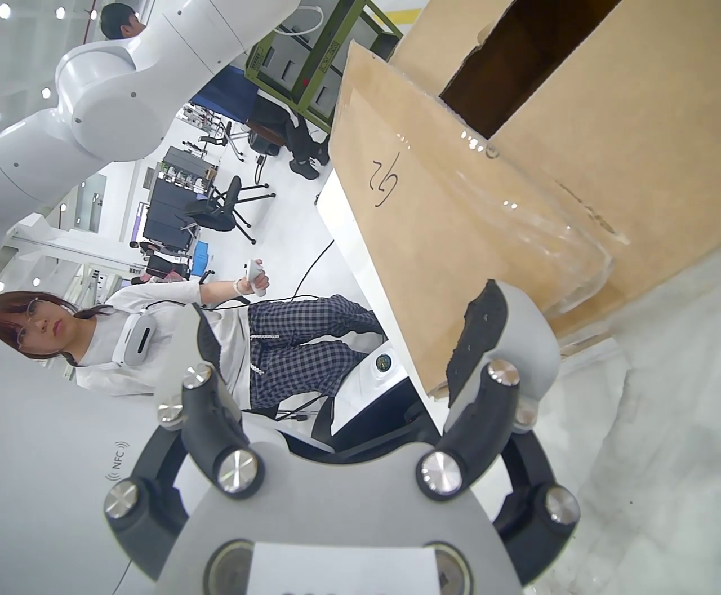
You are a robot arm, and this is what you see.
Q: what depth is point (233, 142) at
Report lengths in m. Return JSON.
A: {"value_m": 3.981}
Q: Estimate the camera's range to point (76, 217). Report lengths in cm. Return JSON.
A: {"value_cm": 467.0}
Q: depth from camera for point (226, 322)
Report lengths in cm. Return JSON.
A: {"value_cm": 90.3}
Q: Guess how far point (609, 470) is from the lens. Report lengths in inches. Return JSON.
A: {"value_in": 7.4}
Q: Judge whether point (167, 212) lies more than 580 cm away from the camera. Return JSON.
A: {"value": false}
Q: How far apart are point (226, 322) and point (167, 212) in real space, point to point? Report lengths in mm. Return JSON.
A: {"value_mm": 4181}
